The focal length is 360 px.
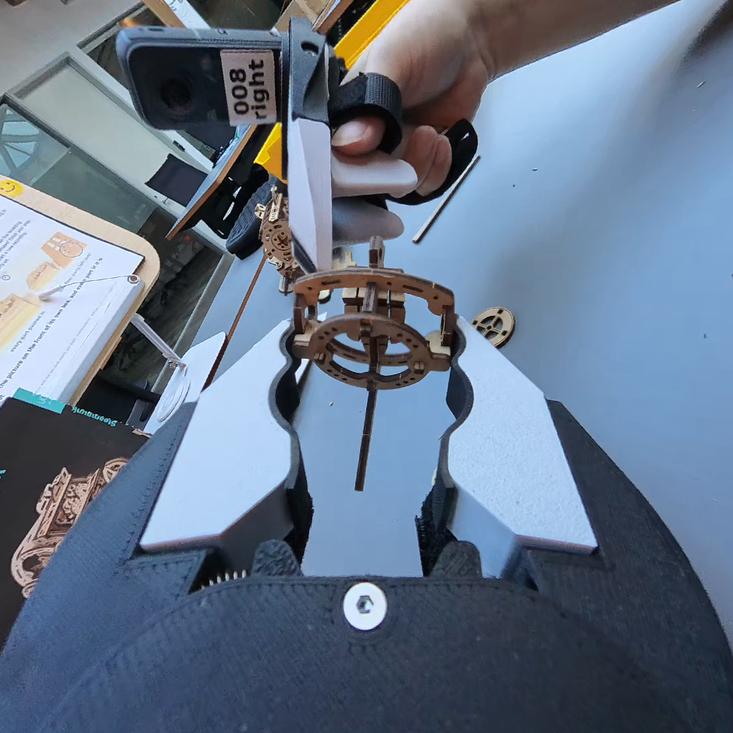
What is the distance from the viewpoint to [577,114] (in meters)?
0.25

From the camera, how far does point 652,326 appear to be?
156mm

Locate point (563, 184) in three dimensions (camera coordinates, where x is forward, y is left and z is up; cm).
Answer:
(23.1, -13.0, 12.1)

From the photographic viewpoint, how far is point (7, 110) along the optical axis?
140.79 inches

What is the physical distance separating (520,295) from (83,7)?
6.71 meters

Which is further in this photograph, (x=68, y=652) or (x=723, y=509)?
(x=723, y=509)

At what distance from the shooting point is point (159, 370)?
4227 millimetres

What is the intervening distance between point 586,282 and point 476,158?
0.628 feet

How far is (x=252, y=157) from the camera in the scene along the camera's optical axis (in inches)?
93.58

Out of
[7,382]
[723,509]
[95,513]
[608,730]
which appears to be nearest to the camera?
[608,730]

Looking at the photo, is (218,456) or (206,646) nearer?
(206,646)

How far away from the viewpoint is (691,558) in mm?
118

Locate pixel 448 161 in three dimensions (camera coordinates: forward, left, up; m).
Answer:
(0.207, -0.049, 0.121)

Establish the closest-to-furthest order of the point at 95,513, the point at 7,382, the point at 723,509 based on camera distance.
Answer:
the point at 95,513 < the point at 723,509 < the point at 7,382

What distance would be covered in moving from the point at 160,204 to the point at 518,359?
17.303 ft

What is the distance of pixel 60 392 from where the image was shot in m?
0.38

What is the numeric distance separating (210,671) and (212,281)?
5065 mm

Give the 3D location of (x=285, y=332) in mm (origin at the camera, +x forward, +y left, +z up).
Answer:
(122, 27, 12)

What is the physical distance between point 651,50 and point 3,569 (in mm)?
615

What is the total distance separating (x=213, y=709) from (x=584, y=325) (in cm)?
19.4

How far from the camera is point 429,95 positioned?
0.20 meters

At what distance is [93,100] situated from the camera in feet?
13.62

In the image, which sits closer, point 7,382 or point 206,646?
point 206,646
